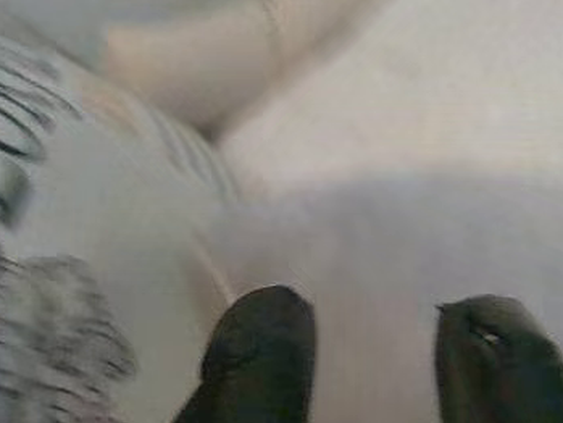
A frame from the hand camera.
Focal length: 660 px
Which one is closer up, pixel 107,302 or pixel 115,407? pixel 115,407
How much distance separates the camera from pixel 0,147? 22.3 cm
Would you say pixel 95,254 or pixel 454,422 is farther from the camera? pixel 95,254
Next, the distance between pixel 115,407 and pixel 539,349. 12.3 cm
For this image, determine the depth of pixel 268,355. 7.6 cm
